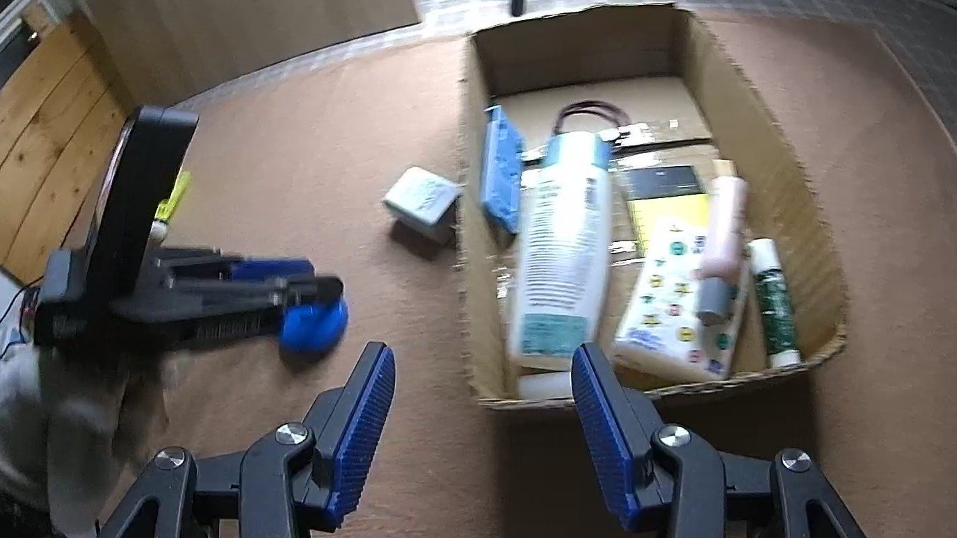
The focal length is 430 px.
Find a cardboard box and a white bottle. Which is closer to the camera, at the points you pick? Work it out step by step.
Cardboard box: pixel (651, 59), depth ≈ 29.5 cm
White bottle: pixel (566, 234), depth ≈ 21.4 cm
Comparison: 21.4 < 29.5
Closer to the camera: white bottle
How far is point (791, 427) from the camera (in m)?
0.162
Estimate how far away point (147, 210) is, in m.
0.135
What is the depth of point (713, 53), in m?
0.236
